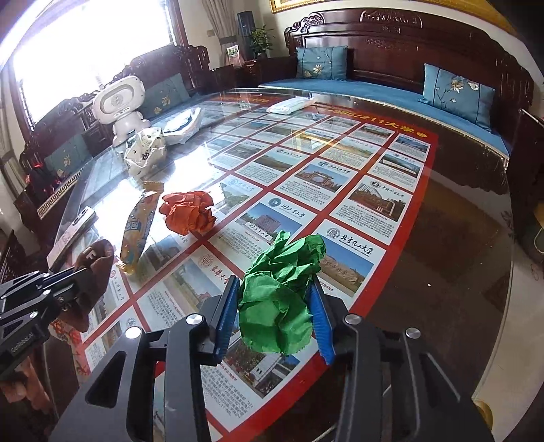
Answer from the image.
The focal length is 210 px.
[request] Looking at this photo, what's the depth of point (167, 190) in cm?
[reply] 31.0 centimeters.
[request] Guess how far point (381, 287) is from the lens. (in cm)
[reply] 15.2 centimeters.
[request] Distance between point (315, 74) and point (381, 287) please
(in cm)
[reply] 180.0 centimeters.
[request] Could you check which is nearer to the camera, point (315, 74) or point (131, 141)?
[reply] Point (131, 141).
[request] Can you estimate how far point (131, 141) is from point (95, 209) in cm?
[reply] 18.3 centimeters.
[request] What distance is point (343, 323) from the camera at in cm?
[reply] 7.3 centimeters.
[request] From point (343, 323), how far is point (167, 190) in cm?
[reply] 32.5 centimeters.
